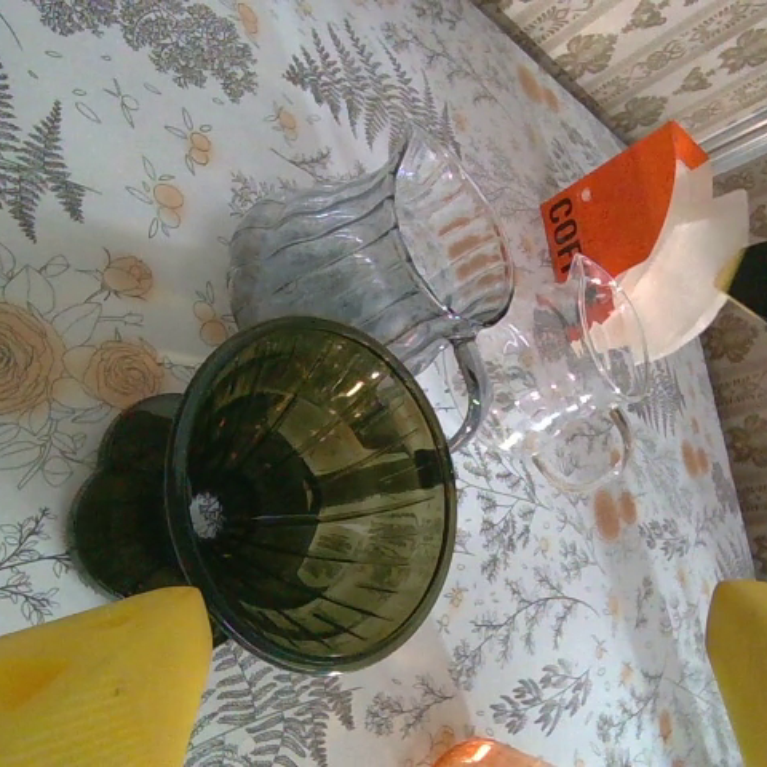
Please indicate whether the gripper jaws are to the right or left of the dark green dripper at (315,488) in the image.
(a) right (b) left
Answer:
a
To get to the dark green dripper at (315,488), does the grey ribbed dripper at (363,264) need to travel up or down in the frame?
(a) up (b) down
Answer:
b
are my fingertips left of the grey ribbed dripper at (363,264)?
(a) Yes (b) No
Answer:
b
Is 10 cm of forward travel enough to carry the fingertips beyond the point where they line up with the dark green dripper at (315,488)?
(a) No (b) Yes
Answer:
a
